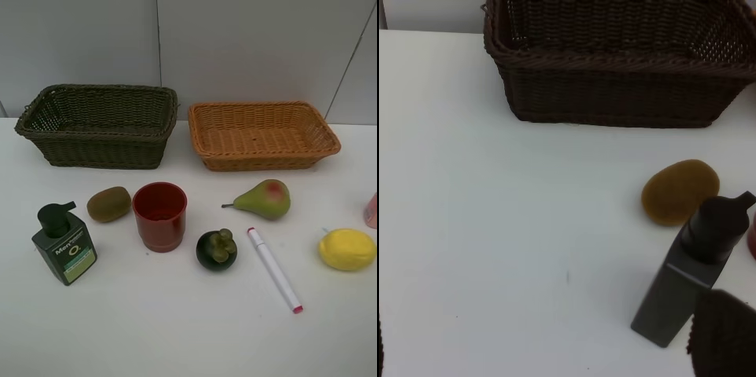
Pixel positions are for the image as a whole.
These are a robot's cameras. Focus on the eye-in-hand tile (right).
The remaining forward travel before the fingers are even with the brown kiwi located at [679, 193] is 340 millimeters.
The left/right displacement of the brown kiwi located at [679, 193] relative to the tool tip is 157 millimeters to the right.
